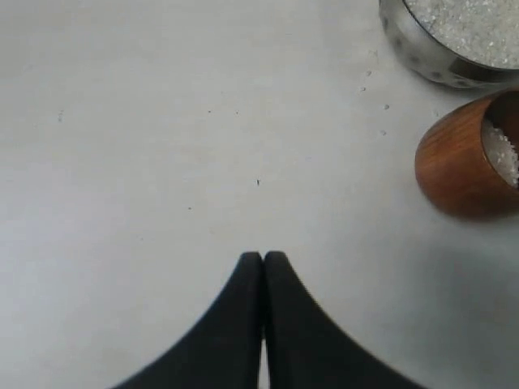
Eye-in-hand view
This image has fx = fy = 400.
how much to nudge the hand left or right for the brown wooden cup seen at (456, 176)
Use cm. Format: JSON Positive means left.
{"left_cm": -11.4}
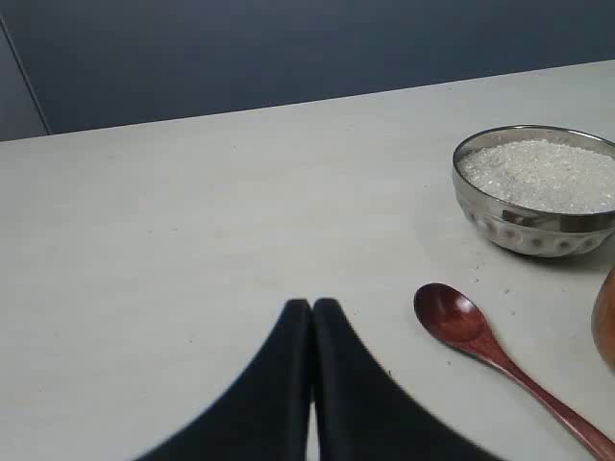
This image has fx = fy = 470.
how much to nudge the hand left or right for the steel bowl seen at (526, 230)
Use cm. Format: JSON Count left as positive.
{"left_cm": -15.2}
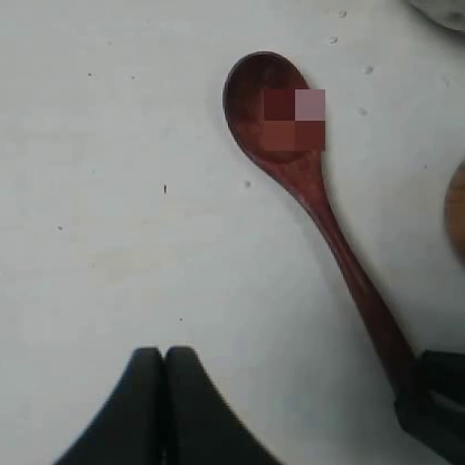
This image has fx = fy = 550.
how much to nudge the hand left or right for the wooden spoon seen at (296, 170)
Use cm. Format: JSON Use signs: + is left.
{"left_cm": -6.1}
